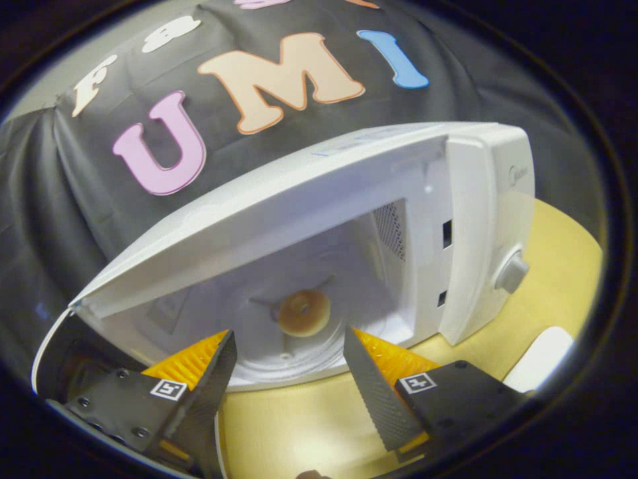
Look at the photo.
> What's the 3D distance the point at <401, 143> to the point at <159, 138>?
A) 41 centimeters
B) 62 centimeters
B
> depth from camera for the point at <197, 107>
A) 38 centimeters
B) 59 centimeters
A
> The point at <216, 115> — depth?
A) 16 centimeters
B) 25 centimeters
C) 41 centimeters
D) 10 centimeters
C
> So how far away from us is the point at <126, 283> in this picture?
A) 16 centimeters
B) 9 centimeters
B
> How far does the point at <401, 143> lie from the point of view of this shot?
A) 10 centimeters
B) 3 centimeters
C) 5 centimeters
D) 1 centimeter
A
